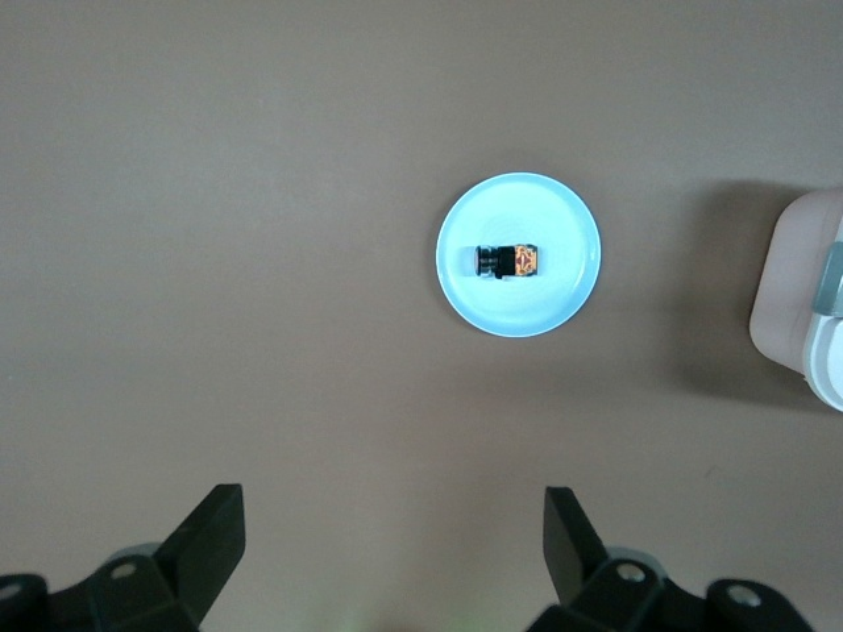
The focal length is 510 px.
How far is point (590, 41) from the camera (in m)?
0.56
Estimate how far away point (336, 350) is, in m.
0.62
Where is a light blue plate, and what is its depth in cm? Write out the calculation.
Location: (510, 210)
Edges: (436, 254), (599, 254)
Size in pixels = 599 - 436 = 163 px
Physical size ≈ 18.5 cm
Distance from the camera = focal length · physical size / size in pixels = 510 · 18.5 / 163 = 57.9 cm
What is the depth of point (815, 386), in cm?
46.7
